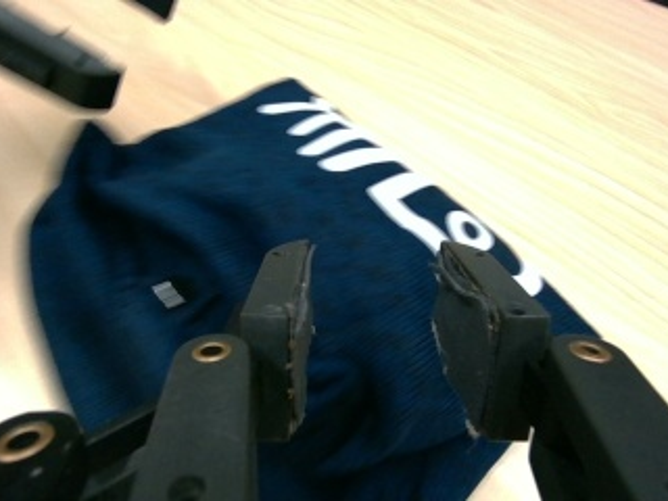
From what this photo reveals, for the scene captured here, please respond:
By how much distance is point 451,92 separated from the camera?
30.4 centimetres

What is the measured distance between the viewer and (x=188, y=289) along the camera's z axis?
0.168m

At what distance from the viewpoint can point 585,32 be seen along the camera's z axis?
1.162 feet

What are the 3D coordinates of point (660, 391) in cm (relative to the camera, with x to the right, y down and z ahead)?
(13.5, 5.8, 18.5)

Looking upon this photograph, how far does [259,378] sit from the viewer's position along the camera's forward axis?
0.072 m

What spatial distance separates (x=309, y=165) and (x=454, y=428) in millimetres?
111

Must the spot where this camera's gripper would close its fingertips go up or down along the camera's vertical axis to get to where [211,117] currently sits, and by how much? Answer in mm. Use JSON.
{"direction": "up", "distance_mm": 74}

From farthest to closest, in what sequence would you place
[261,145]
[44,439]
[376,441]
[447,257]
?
[261,145], [376,441], [447,257], [44,439]

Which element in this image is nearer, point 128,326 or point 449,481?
point 449,481

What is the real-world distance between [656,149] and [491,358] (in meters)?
0.275

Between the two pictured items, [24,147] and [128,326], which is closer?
[128,326]

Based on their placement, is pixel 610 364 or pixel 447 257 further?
pixel 447 257

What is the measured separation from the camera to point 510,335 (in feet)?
0.235

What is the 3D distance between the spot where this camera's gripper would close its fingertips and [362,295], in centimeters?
2.5

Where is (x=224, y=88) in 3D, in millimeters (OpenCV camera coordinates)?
(-73, -108, 303)

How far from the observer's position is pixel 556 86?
31.0 centimetres

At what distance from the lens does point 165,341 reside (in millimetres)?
160

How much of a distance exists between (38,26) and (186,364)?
0.135 m

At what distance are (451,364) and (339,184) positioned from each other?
0.099 metres

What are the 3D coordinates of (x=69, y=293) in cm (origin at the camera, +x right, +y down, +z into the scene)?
(-10.7, 1.7, 18.3)

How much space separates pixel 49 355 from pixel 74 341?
20 mm

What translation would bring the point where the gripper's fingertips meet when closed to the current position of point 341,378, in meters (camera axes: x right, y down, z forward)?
(-0.007, 0.029, 0.013)

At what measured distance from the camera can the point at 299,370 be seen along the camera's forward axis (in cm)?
7.9

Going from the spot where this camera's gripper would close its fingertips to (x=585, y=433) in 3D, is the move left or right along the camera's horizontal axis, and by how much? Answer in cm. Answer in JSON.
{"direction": "right", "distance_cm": 2.1}

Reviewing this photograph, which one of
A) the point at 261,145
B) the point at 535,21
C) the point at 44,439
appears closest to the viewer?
the point at 44,439

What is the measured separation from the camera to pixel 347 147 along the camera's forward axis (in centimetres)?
19.3

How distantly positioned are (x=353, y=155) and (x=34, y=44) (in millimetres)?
114
